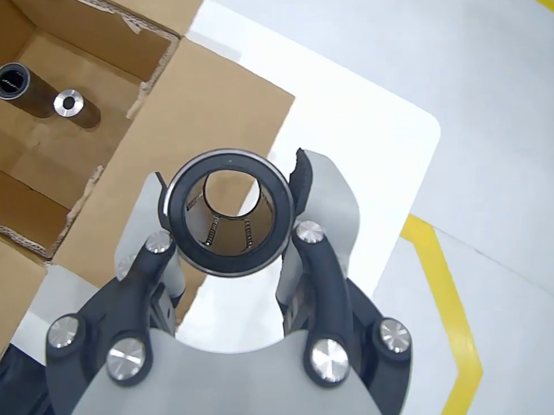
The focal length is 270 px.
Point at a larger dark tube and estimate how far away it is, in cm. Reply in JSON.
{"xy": [14, 84], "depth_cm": 35.0}
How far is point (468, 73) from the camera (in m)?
1.115
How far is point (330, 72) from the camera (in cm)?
42.7
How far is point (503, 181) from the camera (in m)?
1.025
